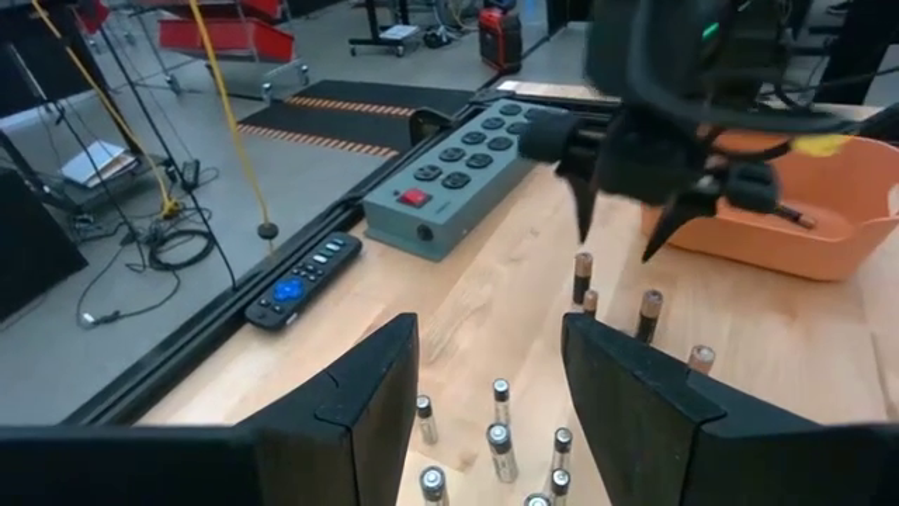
Q: After a horizontal flip of the picture, which one should I tell a viewer is the leftmost, the black remote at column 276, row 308 or the copper-and-black battery at column 651, row 307?
A: The copper-and-black battery.
Q: With only leftward moves allowed in the camera's view, which of the copper-topped battery at column 582, row 259 or the black remote should be moved to close the gap between them?
A: The copper-topped battery.
